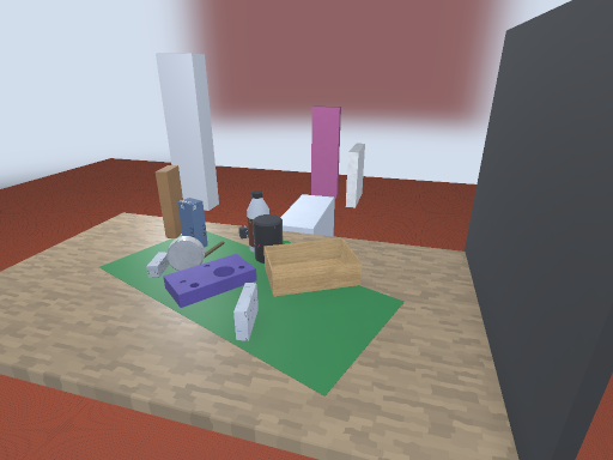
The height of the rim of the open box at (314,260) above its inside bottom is 5 centimetres.
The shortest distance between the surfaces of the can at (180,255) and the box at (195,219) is 8 centimetres.
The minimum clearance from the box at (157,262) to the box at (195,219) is 8 centimetres.
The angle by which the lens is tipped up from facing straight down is 67°.
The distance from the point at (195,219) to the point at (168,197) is 13 centimetres.
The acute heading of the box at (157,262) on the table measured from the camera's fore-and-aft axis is 1°.
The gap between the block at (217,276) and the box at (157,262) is 5 centimetres.
